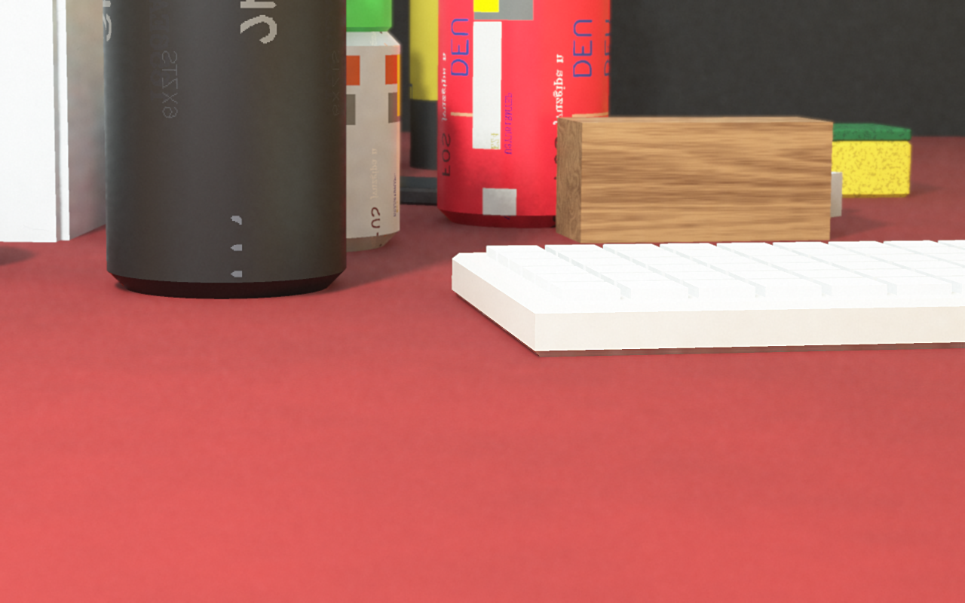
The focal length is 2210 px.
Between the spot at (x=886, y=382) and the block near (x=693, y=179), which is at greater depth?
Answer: the block near (x=693, y=179)
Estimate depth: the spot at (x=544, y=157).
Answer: 925 millimetres
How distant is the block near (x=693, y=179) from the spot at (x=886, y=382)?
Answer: 337 millimetres
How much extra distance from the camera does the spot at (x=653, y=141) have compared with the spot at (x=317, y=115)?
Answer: 174 millimetres
